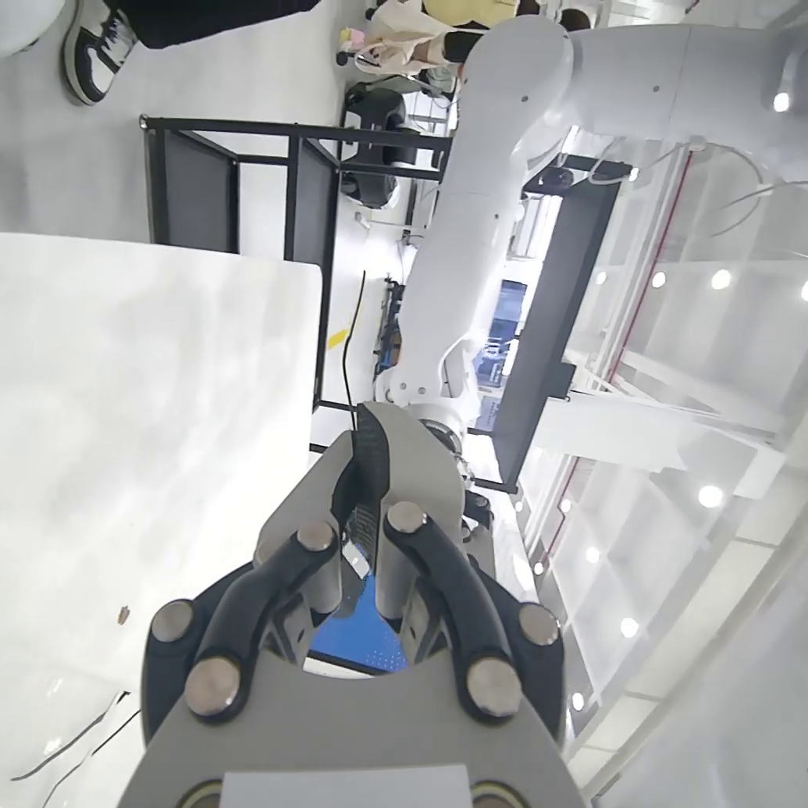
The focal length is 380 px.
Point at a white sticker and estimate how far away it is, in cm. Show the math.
Position in the image: (407, 794)
Opposite edges: (222, 794), (470, 794)
Size in the image = 470 - 222 = 248 px
True size ~ 3.3 cm
Depth = focal length * true size / size in the image = 380 * 3.3 / 248 = 5.1 cm
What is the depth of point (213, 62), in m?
0.878
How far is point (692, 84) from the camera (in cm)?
26.9
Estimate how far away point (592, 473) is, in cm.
344.7
